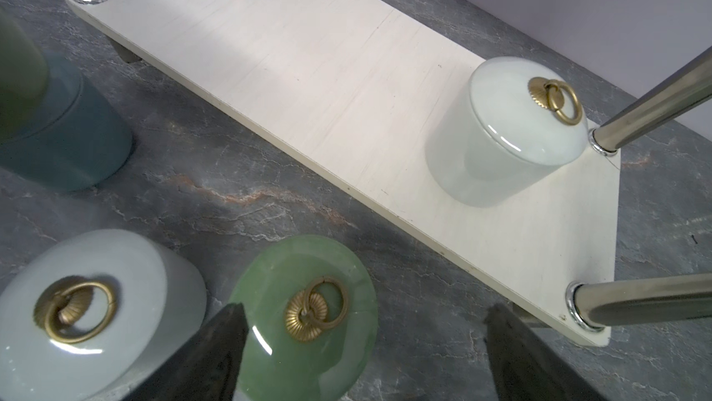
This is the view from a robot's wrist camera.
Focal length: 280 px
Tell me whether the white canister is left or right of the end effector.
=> Left for the white canister.
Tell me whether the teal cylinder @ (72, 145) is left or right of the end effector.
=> Left for the teal cylinder.
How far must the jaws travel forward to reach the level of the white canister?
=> Something like 0.026 m.
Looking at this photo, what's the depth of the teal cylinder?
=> It's roughly 0.200 m from the lens.
